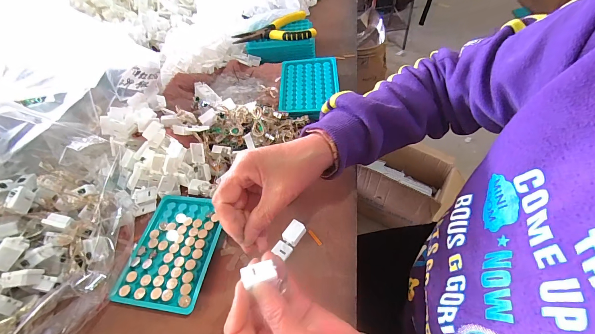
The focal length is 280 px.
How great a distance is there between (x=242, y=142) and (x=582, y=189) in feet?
1.091

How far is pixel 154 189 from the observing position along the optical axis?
370 mm

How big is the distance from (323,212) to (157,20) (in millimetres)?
612

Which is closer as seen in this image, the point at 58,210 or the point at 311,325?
the point at 311,325

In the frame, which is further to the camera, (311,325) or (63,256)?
(63,256)

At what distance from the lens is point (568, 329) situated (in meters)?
0.153

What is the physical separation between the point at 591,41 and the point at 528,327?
0.192 m

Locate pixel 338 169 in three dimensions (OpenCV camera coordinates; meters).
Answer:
(0.042, 0.002, 0.279)

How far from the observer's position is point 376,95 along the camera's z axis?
12.01 inches

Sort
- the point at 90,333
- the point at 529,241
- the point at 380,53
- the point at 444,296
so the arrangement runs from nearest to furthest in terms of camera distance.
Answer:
1. the point at 529,241
2. the point at 444,296
3. the point at 90,333
4. the point at 380,53

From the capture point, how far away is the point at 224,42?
517mm

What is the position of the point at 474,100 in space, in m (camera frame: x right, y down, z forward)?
(0.182, -0.069, 0.283)

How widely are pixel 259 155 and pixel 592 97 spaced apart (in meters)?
0.233

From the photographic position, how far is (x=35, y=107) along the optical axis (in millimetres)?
320

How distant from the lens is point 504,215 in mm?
217

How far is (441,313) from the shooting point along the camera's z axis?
22.4 centimetres

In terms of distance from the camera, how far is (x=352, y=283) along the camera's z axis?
28.4 cm

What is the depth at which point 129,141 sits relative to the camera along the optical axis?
1.285 ft

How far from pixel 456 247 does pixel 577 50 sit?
17.1 centimetres

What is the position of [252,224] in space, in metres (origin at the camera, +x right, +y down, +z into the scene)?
(-0.040, 0.051, 0.246)

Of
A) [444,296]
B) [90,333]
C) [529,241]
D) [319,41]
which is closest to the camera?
[529,241]

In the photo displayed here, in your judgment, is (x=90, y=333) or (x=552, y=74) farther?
(x=90, y=333)

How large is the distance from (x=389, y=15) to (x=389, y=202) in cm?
183.4
